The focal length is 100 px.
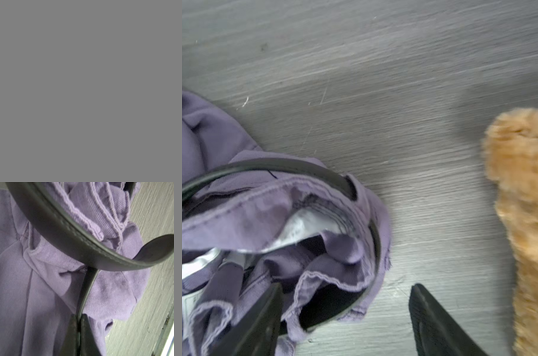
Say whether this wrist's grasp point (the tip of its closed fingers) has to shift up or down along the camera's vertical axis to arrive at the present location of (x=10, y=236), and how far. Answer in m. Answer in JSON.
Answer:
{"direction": "up", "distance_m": 0.087}

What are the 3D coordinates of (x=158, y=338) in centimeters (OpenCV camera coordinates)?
(14.1, 13.0, 21.6)

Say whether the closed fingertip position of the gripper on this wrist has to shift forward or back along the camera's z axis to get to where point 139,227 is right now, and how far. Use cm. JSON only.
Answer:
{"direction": "forward", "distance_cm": 9.4}

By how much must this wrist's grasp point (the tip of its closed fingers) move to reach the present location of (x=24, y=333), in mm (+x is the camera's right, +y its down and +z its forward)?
(-61, 20, 8)

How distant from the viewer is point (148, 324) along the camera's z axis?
0.209 m

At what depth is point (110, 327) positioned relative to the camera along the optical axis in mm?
183

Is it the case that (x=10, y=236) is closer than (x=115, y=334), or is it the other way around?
(x=10, y=236)

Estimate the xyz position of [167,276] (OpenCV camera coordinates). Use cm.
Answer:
(15.9, 1.3, 21.3)

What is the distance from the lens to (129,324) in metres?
0.199

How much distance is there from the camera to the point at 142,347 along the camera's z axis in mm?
209

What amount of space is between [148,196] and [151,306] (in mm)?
198

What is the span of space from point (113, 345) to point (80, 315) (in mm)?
152

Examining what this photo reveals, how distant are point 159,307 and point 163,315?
0.019 m

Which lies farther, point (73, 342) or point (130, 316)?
point (130, 316)

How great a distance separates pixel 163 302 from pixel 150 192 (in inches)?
7.89

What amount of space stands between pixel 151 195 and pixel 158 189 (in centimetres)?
1.8

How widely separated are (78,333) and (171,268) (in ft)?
0.749

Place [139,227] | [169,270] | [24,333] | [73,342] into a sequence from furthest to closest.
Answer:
[169,270] > [139,227] > [24,333] > [73,342]

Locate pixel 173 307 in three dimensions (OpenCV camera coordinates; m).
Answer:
(0.174, 0.072, 0.220)

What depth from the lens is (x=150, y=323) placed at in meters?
0.210

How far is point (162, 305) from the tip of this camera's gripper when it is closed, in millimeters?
198

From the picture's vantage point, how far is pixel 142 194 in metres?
0.189

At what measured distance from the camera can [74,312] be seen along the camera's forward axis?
0.370 ft

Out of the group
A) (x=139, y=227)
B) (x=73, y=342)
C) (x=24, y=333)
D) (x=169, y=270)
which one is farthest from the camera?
(x=169, y=270)

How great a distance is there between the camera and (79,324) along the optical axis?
8.2cm

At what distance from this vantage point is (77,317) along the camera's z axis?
0.086 meters

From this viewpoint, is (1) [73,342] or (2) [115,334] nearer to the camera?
(1) [73,342]
